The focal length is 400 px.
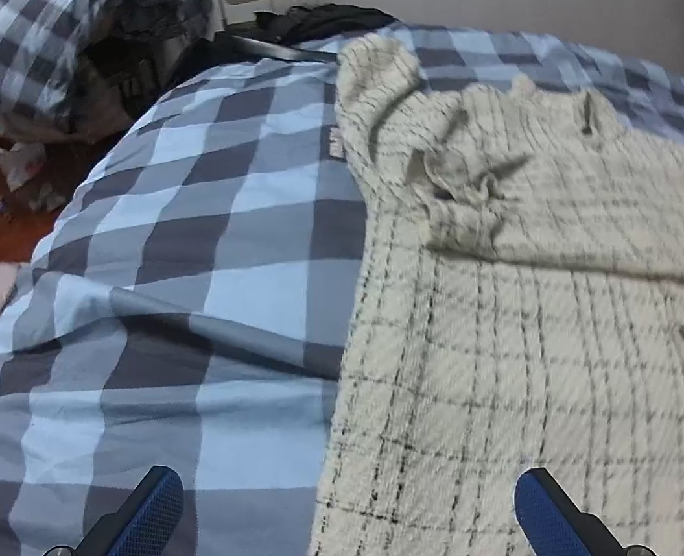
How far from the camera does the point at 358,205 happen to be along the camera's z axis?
32.4cm

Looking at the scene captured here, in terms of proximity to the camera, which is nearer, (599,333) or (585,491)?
(585,491)

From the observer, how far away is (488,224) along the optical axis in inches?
10.91

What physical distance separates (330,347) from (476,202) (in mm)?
162

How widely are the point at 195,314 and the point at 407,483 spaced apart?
15.8cm

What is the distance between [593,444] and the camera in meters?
0.171

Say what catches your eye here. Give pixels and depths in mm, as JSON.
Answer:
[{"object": "bed", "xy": [188, 266], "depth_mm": 296}, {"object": "cream jacket", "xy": [571, 396], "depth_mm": 190}]

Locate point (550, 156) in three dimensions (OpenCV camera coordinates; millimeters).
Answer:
(197, -126, 339)

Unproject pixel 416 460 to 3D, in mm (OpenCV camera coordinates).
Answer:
(36, 86, 173)

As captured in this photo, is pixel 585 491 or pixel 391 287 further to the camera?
pixel 391 287

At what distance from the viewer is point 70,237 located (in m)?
0.352

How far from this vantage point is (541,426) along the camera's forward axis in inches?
7.11

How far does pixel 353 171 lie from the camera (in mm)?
328

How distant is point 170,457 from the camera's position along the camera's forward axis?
0.197 metres

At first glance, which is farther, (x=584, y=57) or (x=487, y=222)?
(x=584, y=57)

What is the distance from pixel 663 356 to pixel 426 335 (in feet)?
0.564

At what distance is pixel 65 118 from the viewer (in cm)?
85.5

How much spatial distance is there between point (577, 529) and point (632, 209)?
1.109ft
